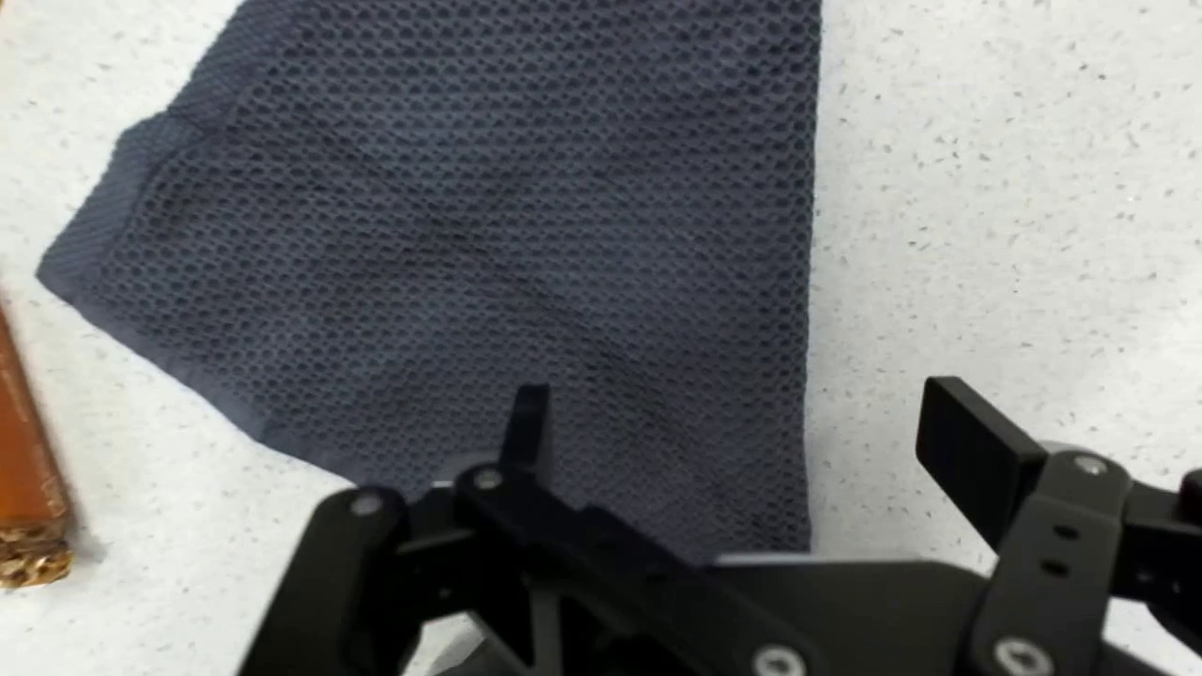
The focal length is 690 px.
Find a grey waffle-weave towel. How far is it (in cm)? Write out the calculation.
Location: (453, 200)
Opposite edges: (42, 265), (806, 281)
Span in pixels = √((806 - 42)² + (281 - 265)²) = 764 px
Actual span ≈ 25.4 cm
Depth = focal length × actual span / span in pixels = 690 × 25.4 / 764 = 22.9 cm
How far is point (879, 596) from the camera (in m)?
0.086
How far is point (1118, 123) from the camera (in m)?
0.216
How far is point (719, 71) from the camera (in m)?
0.194
